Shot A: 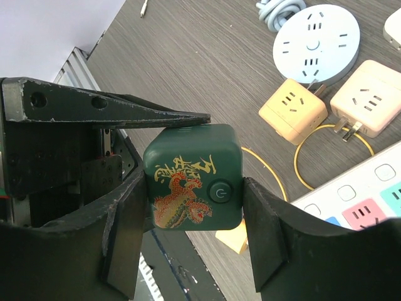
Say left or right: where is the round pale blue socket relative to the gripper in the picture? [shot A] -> right
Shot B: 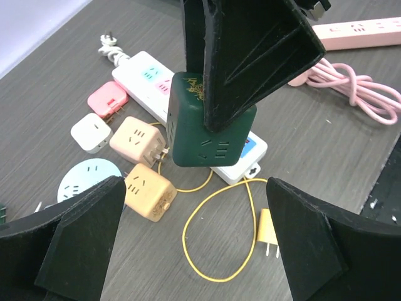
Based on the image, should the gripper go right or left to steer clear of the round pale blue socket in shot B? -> right
